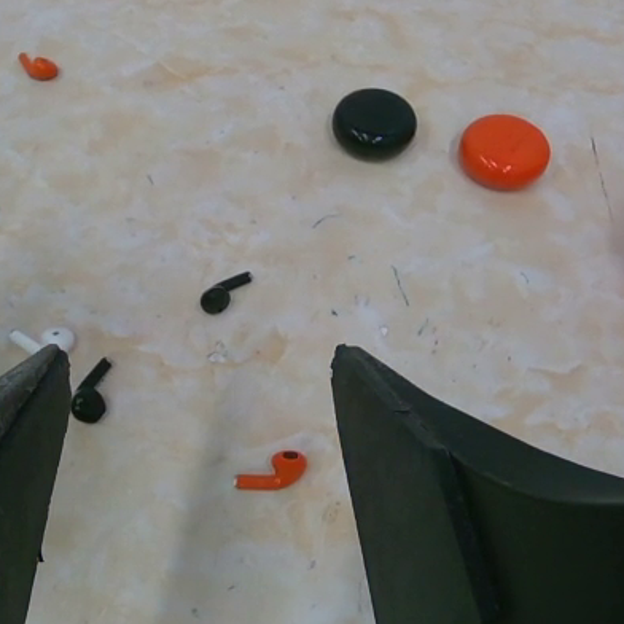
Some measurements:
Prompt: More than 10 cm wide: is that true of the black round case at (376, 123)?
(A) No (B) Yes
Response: A

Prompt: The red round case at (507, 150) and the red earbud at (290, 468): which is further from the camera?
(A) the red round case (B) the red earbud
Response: A

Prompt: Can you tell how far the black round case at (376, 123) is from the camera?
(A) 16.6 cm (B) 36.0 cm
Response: B

